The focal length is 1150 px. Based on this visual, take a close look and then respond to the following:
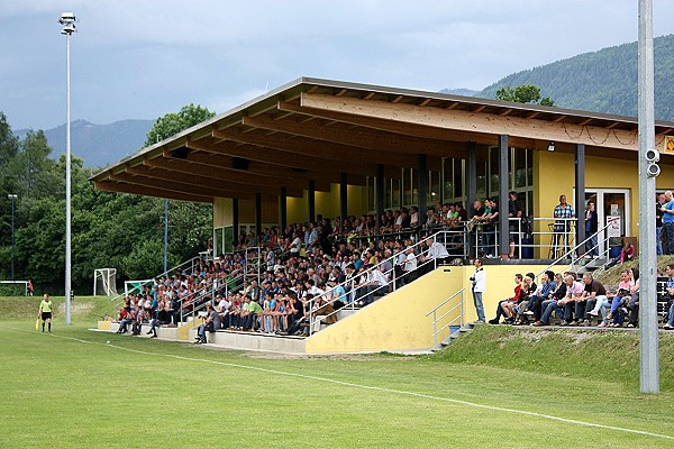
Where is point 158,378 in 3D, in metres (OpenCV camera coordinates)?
(-2.96, 2.57, 19.11)

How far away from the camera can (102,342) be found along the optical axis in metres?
34.6

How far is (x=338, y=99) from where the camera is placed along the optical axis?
27344mm

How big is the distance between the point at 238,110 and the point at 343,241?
864 cm

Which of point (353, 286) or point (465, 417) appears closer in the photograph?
point (465, 417)

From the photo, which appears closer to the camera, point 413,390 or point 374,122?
point 413,390

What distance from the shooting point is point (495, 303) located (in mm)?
28469

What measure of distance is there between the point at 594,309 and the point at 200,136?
16366 mm

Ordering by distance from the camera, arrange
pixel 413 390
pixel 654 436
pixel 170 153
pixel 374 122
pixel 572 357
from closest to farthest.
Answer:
pixel 654 436 → pixel 413 390 → pixel 572 357 → pixel 374 122 → pixel 170 153

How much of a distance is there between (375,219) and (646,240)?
21032 millimetres

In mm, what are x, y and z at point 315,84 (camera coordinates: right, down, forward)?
(-504, -3218, 26453)

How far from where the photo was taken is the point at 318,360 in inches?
979

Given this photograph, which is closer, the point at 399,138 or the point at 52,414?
the point at 52,414

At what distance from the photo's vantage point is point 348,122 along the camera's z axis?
2880 cm

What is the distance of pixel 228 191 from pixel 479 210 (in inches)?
806

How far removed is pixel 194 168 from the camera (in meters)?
42.2

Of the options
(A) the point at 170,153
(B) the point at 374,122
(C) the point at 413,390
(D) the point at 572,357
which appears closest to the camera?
(C) the point at 413,390

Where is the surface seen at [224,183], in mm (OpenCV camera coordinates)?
(-4558, -1655, 46406)

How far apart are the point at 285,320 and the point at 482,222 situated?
5642 millimetres

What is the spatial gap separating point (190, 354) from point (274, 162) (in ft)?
39.3

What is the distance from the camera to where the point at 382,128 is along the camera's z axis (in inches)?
1138

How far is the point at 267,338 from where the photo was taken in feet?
96.9

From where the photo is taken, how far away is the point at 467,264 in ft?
95.9
